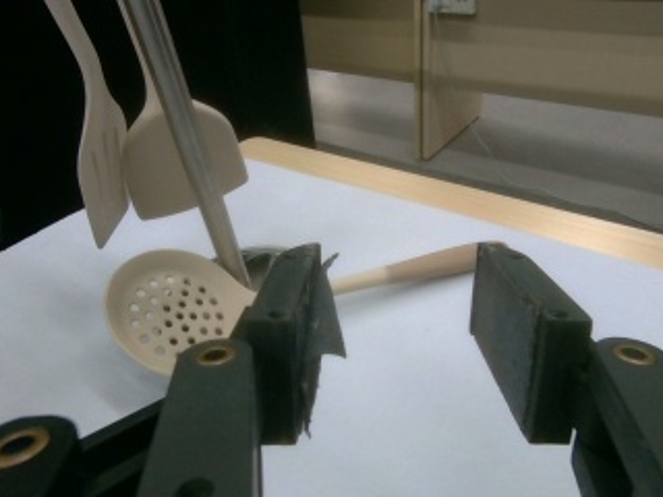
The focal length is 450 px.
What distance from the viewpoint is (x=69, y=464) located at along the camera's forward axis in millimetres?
55

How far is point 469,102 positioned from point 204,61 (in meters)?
1.383

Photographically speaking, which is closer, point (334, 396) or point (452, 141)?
point (334, 396)

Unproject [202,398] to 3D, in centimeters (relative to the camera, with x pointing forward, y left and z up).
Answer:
(6.0, 1.7, -2.0)

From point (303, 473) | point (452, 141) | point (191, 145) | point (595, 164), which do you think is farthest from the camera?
point (452, 141)

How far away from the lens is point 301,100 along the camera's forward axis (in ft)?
4.822

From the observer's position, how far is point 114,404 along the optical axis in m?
0.331

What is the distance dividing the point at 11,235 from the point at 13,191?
0.313ft

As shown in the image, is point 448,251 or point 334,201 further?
point 334,201

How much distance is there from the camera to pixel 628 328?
32.5cm

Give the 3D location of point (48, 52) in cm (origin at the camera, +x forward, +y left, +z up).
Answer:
(95.0, 57.7, 40.1)

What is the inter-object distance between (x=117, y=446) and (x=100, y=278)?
43.2 cm

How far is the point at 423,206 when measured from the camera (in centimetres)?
48.5

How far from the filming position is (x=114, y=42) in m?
1.016

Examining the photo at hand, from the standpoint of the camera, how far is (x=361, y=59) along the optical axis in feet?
6.202

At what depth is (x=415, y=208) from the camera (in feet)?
1.592

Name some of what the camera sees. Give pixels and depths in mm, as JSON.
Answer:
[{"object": "narrow spatula", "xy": [100, 156], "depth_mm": 308}, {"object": "wider turner", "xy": [158, 168], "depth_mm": 341}]

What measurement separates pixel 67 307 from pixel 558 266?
0.443 m
